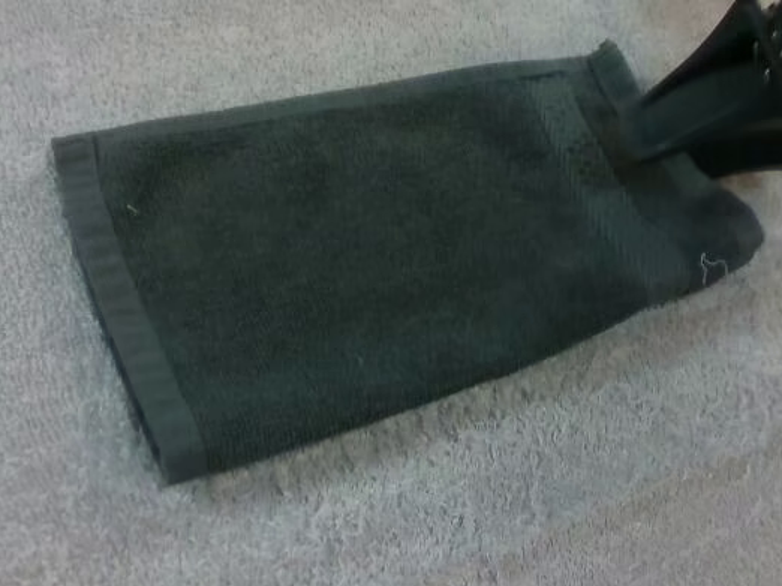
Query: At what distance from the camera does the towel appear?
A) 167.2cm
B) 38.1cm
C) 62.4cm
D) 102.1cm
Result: B
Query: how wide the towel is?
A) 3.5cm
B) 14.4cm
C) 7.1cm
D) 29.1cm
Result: B
